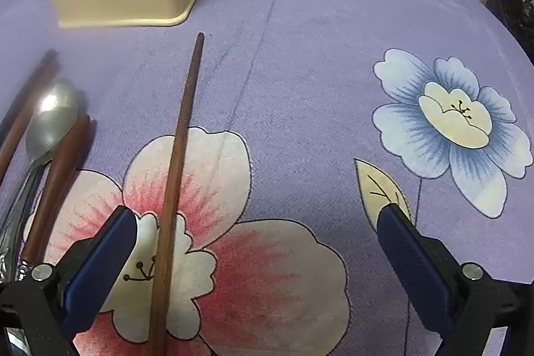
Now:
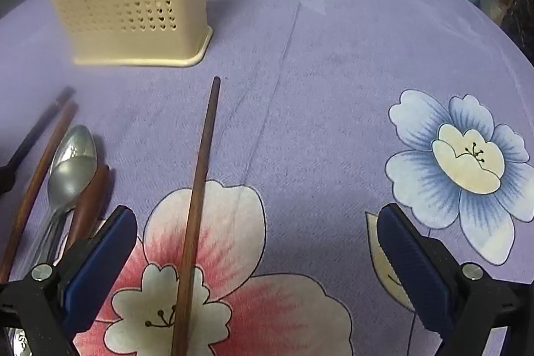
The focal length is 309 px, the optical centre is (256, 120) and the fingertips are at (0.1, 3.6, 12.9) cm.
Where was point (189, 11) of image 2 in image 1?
out of view
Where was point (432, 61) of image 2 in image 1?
[416, 27]
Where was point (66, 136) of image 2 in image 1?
[47, 88]
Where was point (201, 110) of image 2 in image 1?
[185, 63]
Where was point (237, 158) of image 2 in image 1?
[221, 107]
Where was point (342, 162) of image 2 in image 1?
[328, 112]
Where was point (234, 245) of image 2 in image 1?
[219, 191]
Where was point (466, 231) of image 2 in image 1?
[458, 182]
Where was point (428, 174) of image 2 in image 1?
[415, 126]
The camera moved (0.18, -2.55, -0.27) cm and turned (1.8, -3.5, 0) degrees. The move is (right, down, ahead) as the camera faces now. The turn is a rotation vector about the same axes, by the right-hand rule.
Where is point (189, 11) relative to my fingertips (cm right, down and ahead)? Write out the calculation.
Match in image 1: out of view, so can't triangulate
Depth ≈ 22.0 cm
Right of the camera ≈ -5.1 cm
Down from the camera ≈ -8.3 cm
From the fingertips = (right, down, depth) - fingertips = (-5.1, -8.3, 22.0) - (0.1, 3.6, 12.9) = (-5.2, -11.9, 9.1) cm
Between the fingers? no
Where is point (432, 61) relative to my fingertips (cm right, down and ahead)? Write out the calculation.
Match in image 1: (416, 27)
Lens distortion: too large to triangulate
Depth ≈ 25.0 cm
Right of the camera ≈ 16.4 cm
Down from the camera ≈ -5.5 cm
From the fingertips = (right, down, depth) - fingertips = (16.4, -5.5, 25.0) - (0.1, 3.6, 12.9) = (16.3, -9.1, 12.1) cm
Between the fingers? no
